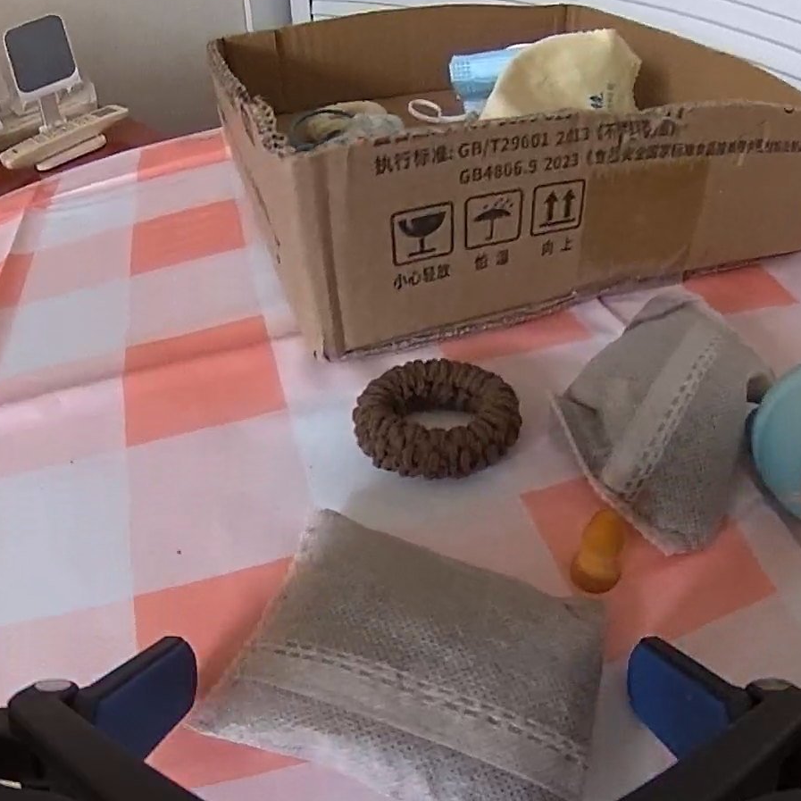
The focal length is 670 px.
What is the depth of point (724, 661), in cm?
15.0
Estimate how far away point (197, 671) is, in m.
0.15
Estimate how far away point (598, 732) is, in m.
0.14
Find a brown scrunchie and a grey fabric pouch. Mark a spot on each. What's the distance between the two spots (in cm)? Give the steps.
Brown scrunchie: at (397, 445), depth ≈ 18.3 cm
Grey fabric pouch: at (421, 674), depth ≈ 13.3 cm
Difference across the image ≈ 5.0 cm
Depth difference = 18.3 − 13.3 = 5.0 cm
Total distance = √(difference across the image² + depth difference²) = √(5.0² + 5.0²) = 7.1 cm
